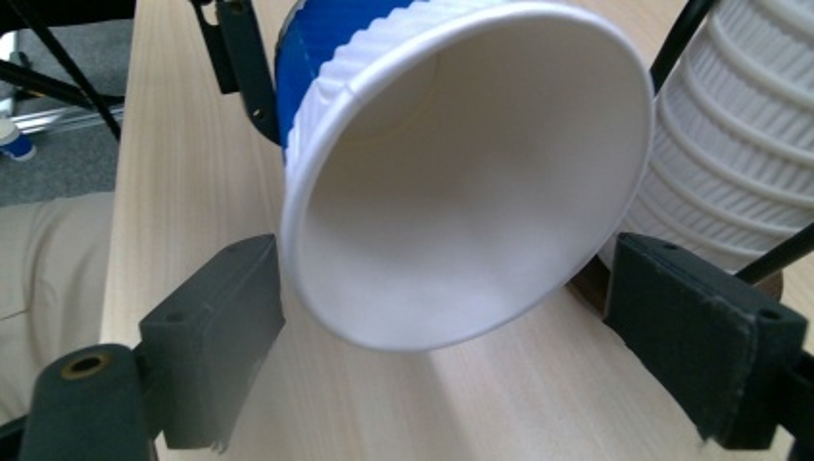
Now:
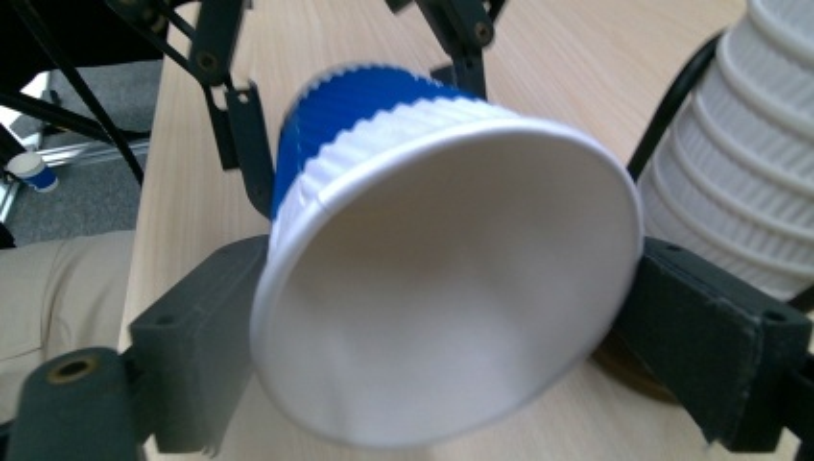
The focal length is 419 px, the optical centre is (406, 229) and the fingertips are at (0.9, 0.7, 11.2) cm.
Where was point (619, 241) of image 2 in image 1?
[627, 155]
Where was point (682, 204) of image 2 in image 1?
[692, 138]
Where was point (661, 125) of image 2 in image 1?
[674, 52]
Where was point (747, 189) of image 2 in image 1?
[763, 115]
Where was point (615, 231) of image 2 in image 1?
[625, 143]
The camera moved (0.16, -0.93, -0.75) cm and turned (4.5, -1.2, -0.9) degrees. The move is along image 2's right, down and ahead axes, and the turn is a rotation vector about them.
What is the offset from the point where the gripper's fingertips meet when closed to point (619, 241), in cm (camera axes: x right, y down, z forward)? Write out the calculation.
Match in image 1: (627, 155)
Lens distortion: small
Corrected for the turn = (627, 155) rotated by (-4.5, 1.2, 0.9) degrees = (637, 191)
Parallax in y = 191 - 241 = -50 px
Pixels from centre = 191 - 229 = -38 px
Depth = (focal length × move down - pixels from centre × move ahead) / parallax = (419 × (-0.93) - (-38) × (-0.75)) / (-50) = (-389.67 - 28.5) / (-50) = -418.17 / (-50) = 8.4 cm
Right of the camera = (x - centre x) × depth / focal length = (619 - 406) × 8.4 / 419 = 4.3 cm
Down from the camera = (y - centre y) × depth / focal length = (241 - 229) × 8.4 / 419 = 0.2 cm
From the fingertips = (right, down, depth) - fingertips = (4.3, 0.2, 8.4) - (0.9, 0.7, 11.2) = (3.4, -0.5, -2.8) cm
Between the fingers? maybe
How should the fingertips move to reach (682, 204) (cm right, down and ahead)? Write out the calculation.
Match in image 1: (692, 138)
Lens distortion: small
Corrected for the turn = (692, 138) rotated by (-4.5, 1.2, 0.9) degrees = (702, 175)
Parallax in y = 175 - 204 = -29 px
Pixels from centre = 175 - 229 = -54 px
Depth = (focal length × move down - pixels from centre × move ahead) / parallax = (419 × (-0.93) - (-54) × (-0.75)) / (-29) = (-389.67 - 40.5) / (-29) = -430.17 / (-29) = 14.8 cm
Right of the camera ≈ 9.9 cm
Down from the camera ≈ -0.9 cm
From the fingertips = (right, down, depth) - fingertips = (9.9, -0.9, 14.8) - (0.9, 0.7, 11.2) = (9.0, -1.6, 3.6) cm
Between the fingers? no
